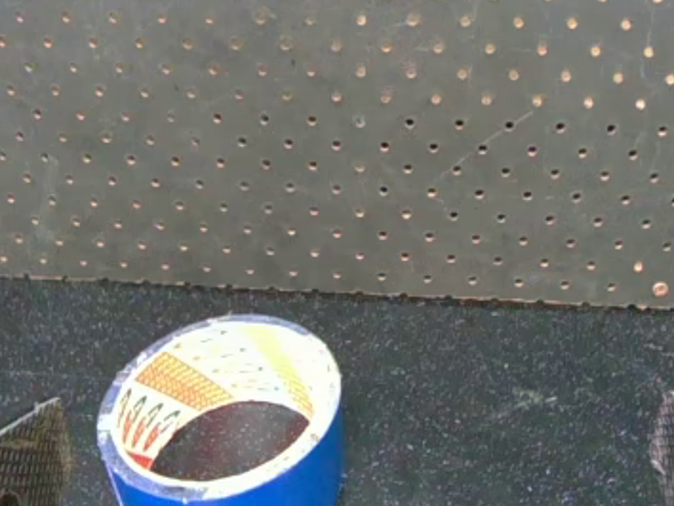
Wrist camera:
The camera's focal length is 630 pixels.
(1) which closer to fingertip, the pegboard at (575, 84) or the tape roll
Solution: The tape roll
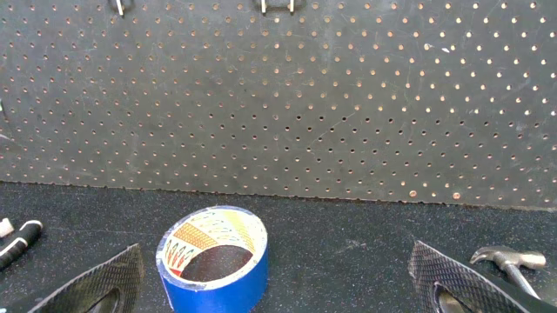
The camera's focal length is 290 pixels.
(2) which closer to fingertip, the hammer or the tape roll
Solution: The tape roll
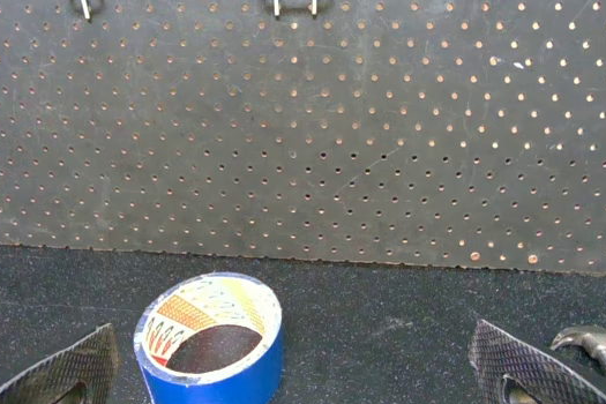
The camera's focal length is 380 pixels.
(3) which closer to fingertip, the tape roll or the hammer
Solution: The tape roll
